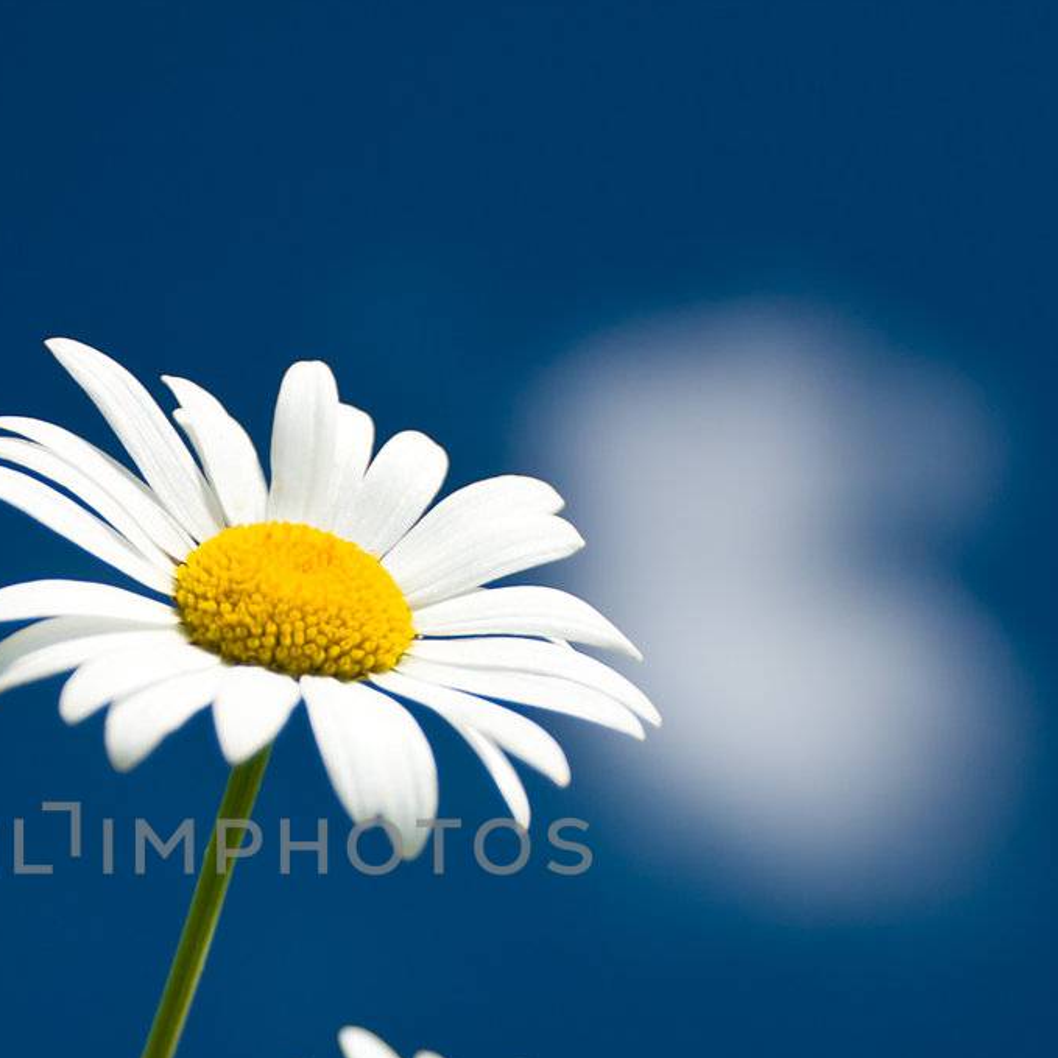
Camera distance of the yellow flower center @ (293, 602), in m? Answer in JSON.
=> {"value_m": 0.166}
